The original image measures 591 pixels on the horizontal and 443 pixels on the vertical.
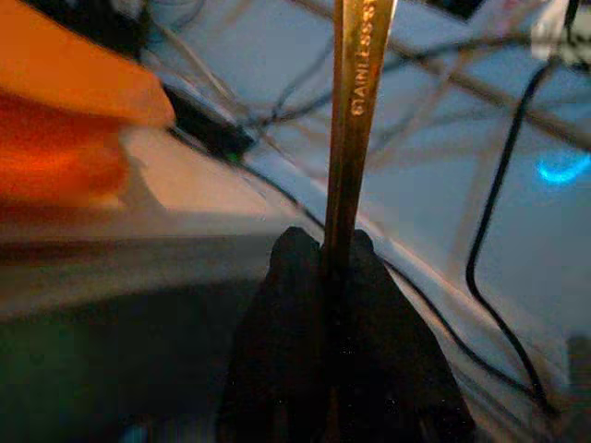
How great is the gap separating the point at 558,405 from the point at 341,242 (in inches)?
13.12

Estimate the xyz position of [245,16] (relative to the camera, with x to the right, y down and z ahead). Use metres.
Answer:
(-0.065, -0.259, 0.467)

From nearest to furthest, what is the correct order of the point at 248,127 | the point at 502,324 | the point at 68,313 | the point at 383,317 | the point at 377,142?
the point at 383,317 → the point at 68,313 → the point at 502,324 → the point at 377,142 → the point at 248,127

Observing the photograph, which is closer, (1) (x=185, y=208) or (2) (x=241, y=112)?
(1) (x=185, y=208)

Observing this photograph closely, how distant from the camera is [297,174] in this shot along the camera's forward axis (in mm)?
427

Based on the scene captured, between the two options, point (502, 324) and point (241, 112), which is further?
point (241, 112)

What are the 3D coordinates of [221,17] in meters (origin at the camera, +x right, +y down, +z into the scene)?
(-0.101, -0.270, 0.488)

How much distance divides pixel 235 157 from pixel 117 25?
0.273 m

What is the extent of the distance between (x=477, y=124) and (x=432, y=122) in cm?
3.9

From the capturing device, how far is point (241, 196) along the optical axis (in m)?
0.360

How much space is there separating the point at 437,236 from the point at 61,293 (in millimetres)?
314

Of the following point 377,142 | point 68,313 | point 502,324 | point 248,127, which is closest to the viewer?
point 68,313

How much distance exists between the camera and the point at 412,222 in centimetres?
37.0

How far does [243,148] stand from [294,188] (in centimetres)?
8.0

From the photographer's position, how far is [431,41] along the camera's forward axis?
0.324 m

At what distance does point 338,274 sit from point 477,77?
313 millimetres

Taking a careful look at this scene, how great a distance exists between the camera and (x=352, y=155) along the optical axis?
0.068 meters

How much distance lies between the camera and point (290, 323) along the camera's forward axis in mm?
63

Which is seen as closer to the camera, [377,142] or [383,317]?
[383,317]

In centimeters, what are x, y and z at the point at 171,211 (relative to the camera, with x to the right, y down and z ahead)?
(-8.7, -0.4, 25.5)

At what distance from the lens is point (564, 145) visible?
0.288 m

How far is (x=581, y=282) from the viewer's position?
0.296m

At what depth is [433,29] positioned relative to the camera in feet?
1.058
